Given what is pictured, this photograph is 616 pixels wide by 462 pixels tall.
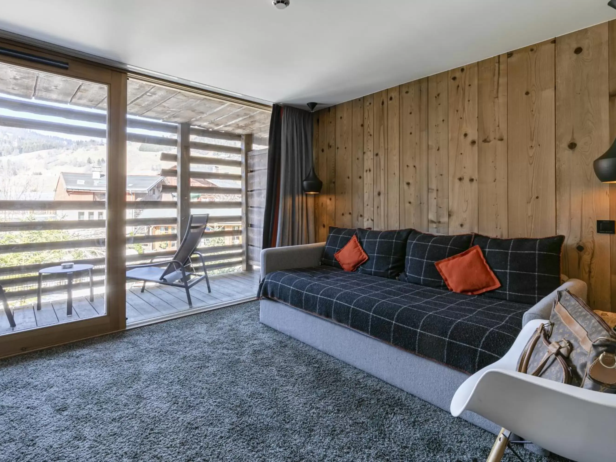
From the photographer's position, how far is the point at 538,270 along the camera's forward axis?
2216 mm

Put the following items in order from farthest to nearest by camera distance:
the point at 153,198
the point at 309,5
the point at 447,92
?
1. the point at 153,198
2. the point at 447,92
3. the point at 309,5

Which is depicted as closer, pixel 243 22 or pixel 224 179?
pixel 243 22

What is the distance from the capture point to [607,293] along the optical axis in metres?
2.26

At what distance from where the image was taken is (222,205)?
5.02 meters

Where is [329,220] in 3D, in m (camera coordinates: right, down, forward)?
(0.27, -0.13, 4.14)

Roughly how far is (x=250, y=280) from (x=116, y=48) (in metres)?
3.22

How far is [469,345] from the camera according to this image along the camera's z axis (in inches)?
66.9

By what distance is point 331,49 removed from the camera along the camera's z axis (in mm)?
2564

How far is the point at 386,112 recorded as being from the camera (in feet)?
11.4

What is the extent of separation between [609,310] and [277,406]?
2231 millimetres

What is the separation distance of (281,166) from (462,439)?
122 inches

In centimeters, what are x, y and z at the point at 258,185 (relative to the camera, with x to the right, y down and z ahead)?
(-73, -67, 484)

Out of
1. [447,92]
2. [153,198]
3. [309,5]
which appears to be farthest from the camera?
[153,198]

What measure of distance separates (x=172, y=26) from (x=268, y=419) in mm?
2512

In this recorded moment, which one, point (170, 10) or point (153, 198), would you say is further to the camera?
point (153, 198)

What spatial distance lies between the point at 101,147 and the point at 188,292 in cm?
169

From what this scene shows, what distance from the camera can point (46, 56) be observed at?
246 centimetres

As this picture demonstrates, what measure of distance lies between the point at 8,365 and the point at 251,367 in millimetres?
1686

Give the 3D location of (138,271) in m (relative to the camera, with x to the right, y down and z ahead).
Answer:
(-1.91, 0.45, 3.68)

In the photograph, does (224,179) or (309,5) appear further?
(224,179)

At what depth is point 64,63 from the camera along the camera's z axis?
8.31 ft

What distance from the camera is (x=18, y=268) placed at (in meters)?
2.52
